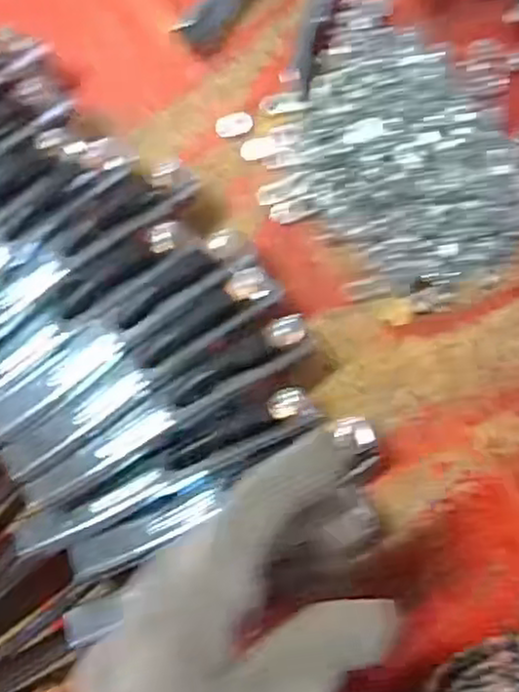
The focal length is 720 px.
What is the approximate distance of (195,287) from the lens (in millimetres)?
389

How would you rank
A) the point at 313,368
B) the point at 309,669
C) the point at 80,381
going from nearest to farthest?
the point at 309,669 → the point at 80,381 → the point at 313,368

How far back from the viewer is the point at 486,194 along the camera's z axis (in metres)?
0.393

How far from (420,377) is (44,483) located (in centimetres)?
21.5

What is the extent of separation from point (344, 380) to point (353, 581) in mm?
116

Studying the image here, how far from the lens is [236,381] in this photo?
15.13 inches

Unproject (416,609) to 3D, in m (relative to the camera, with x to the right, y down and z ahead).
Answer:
(0.089, 0.150, 0.402)

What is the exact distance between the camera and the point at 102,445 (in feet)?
1.219

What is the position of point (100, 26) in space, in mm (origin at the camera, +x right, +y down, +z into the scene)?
(-96, -193, 443)

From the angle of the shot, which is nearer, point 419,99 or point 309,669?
point 309,669

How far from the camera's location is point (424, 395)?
1.350 ft

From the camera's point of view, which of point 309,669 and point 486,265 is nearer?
point 309,669

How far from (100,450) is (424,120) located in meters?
0.248

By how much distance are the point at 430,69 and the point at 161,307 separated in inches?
7.84

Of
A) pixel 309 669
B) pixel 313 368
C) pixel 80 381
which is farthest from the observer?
pixel 313 368

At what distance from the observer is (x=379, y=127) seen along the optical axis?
402 mm

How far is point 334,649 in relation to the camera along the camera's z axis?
0.856 feet

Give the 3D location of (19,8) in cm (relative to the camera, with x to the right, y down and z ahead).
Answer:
(-14.7, -20.6, 44.8)

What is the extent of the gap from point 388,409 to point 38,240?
21.8 cm

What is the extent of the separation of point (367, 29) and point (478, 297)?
0.166 metres

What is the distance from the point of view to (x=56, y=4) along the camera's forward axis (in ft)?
1.469

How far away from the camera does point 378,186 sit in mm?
400

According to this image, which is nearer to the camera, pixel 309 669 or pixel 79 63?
pixel 309 669
